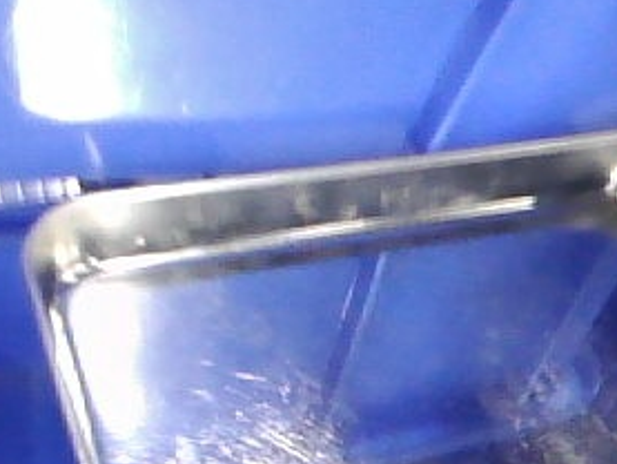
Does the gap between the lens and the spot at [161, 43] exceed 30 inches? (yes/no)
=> No
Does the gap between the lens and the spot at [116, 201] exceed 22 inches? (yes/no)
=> No
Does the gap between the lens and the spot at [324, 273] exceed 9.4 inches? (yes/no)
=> Yes
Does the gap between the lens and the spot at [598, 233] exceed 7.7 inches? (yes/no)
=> Yes
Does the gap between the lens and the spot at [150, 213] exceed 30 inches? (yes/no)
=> No
